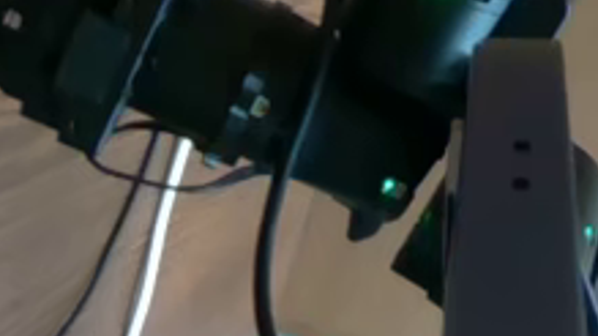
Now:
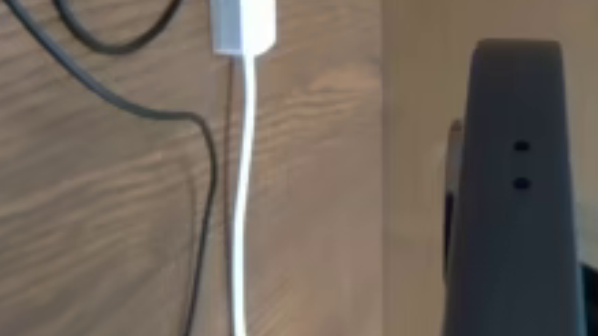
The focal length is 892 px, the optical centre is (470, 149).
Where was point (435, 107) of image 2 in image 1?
hidden
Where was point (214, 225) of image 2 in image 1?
hidden
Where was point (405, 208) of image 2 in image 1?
hidden
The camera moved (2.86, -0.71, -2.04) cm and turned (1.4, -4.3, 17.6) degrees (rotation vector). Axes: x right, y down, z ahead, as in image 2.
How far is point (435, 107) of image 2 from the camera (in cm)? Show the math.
Same point in image 1: hidden, so can't triangulate
Estimated depth ≈ 103.6 cm
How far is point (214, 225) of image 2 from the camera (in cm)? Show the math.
Same point in image 1: hidden, so can't triangulate
Estimated depth ≈ 62.2 cm
